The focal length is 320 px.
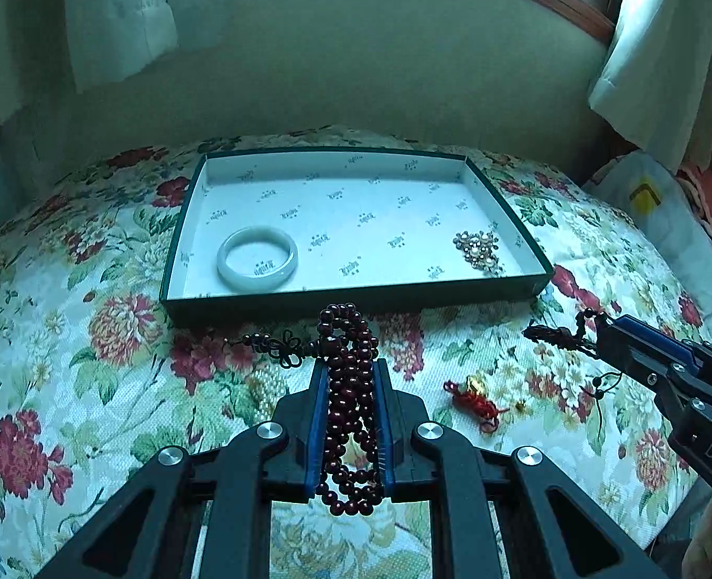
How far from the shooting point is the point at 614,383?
0.23 metres

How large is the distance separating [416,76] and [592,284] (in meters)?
0.45

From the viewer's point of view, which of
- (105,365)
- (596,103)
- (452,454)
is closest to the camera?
(452,454)

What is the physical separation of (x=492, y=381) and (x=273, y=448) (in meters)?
0.20

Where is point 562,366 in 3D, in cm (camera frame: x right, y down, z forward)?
(18.3, 6.8, 23.8)

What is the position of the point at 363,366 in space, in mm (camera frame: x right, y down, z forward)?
(3, 28, 115)

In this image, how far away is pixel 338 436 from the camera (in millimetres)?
99

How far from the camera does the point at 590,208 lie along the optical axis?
1.473 feet

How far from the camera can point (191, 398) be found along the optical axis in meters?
0.18

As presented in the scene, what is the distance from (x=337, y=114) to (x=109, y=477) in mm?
593

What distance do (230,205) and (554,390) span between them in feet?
1.16

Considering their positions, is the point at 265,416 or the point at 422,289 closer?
the point at 265,416

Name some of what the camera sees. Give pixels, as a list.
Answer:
- white bag (666, 213)
- dark red bead bracelet (349, 371)
- white bangle (257, 257)
- green tray (354, 296)

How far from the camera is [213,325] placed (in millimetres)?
222

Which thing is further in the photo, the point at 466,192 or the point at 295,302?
the point at 466,192

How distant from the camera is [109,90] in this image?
0.35m

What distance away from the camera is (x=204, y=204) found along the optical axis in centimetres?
30.8

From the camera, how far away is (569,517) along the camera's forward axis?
0.142ft
